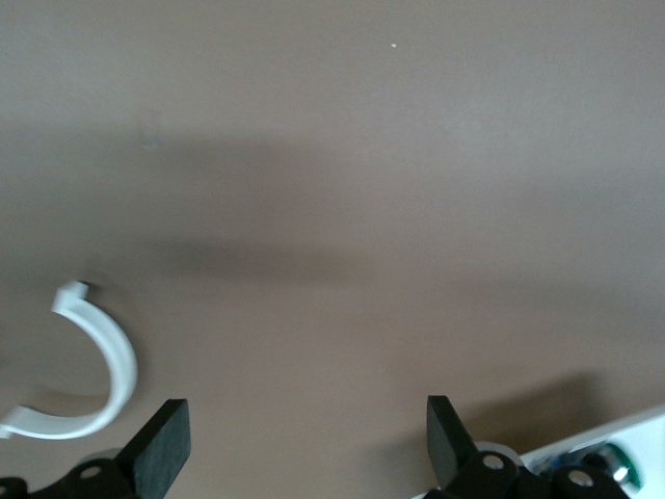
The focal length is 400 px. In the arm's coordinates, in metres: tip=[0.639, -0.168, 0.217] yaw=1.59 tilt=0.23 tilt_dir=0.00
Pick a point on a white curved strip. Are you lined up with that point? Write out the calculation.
White curved strip: pixel (26, 421)
Spot straight below the gripper: (324, 246)
Error right in the image ~ -0.320 m
Error up in the image ~ -0.180 m
Image right, in the arm's axes = (cos(yaw), sin(yaw)) = (cos(1.59), sin(1.59)) = (-0.019, 1.000)
Image up, in the arm's axes = (-sin(yaw), cos(yaw)) = (-1.000, -0.019)
Move = error right * image right + error up * image up = -0.320 * (-0.019, 1.000) + (-0.180) * (-1.000, -0.019) = (0.186, -0.317) m
Goal = tip + move = (0.639, -0.168) + (0.186, -0.317) = (0.825, -0.485) m
Distance to move = sqrt(0.186**2 + (-0.317)**2) = 0.368 m
Lined up (within 0.02 m)? 0.368 >= 0.02, so no
